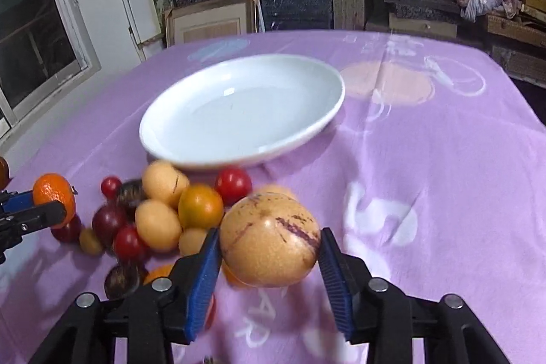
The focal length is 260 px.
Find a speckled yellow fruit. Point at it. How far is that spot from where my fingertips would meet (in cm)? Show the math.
Where the fingertips would meet: at (271, 242), depth ≈ 12.9 cm
Speckled yellow fruit: at (270, 241), depth ≈ 10.3 cm
Ahead = object depth − fingertip depth = 10.3 − 12.9 = -2.6 cm
Right of the fingertips ≈ -0.1 cm
Down from the fingertips ≈ -0.8 cm
Total distance = √(ahead² + right² + down²) = √((-2.6)² + (-0.1)² + (-0.8)²) = 2.7 cm
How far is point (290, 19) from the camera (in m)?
1.262
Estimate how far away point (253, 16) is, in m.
1.225
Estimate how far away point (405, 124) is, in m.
0.279
